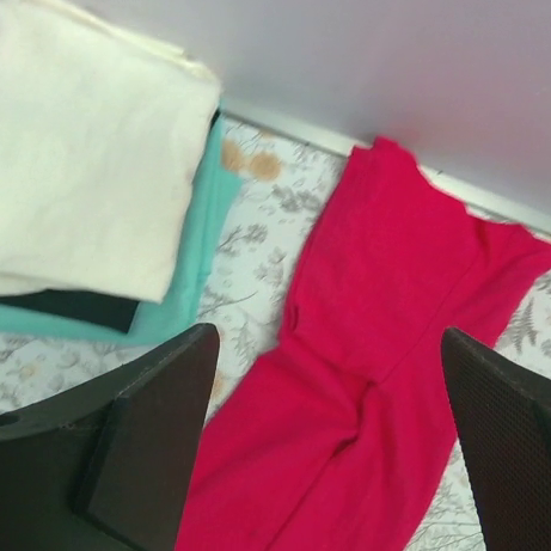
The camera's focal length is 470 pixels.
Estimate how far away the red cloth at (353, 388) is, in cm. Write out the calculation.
Physical size ≈ 18.0 cm
Edge pixels: (276, 347), (453, 442)
Apparent size = √((453 - 276)² + (442 - 347)²) = 201 px
Distance = focal length · physical size / apparent size = 470 · 18.0 / 201 = 42.1 cm
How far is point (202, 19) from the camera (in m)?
0.368
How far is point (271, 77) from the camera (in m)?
0.415
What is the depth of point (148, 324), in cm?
36.7
